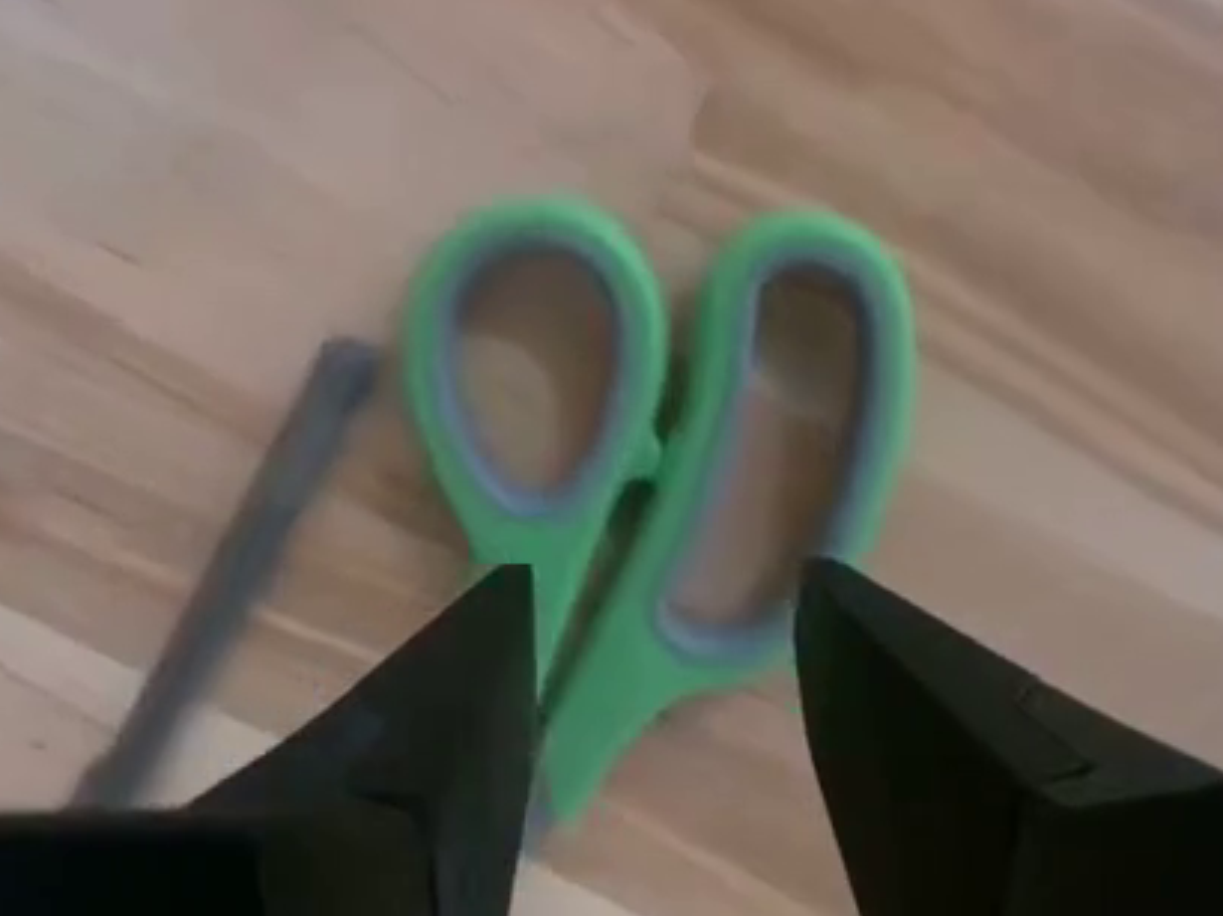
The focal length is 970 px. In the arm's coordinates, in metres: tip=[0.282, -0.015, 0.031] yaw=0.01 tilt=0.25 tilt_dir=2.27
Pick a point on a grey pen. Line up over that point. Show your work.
Grey pen: pixel (234, 580)
Going straight down, the gripper lands at: (677, 518)
Offset right in the image ≈ -0.072 m
Offset up in the image ≈ -0.014 m
Image right, in the arm's axes = (cos(yaw), sin(yaw)) = (cos(0.01), sin(0.01)) = (1.000, 0.010)
Image up, in the arm's axes = (-sin(yaw), cos(yaw)) = (-0.010, 1.000)
Move = offset right * image right + offset up * image up = -0.072 * (1.000, 0.010) + (-0.014) * (-0.010, 1.000) = (-0.072, -0.015) m
New position = tip + move = (0.282, -0.015) + (-0.072, -0.015) = (0.210, -0.030) m
Length of the move = sqrt((-0.072)^2 + (-0.015)^2) = 0.074 m
Lined up before the move (within 0.02 m)? 0.074 >= 0.02, so no
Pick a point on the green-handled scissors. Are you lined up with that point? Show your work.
Green-handled scissors: pixel (648, 463)
Going straight down, the gripper lands at: (677, 518)
Offset right in the image ≈ -0.005 m
Offset up in the image ≈ 0.008 m
Image right, in the arm's axes = (cos(yaw), sin(yaw)) = (cos(0.01), sin(0.01)) = (1.000, 0.010)
Image up, in the arm's axes = (-sin(yaw), cos(yaw)) = (-0.010, 1.000)
Move = offset right * image right + offset up * image up = -0.005 * (1.000, 0.010) + 0.008 * (-0.010, 1.000) = (-0.005, 0.008) m
New position = tip + move = (0.282, -0.015) + (-0.005, 0.008) = (0.277, -0.007) m
Length of the move = sqrt((-0.005)^2 + 0.008^2) = 0.009 m
Lined up (within 0.02 m)? 0.009 < 0.02, so yes
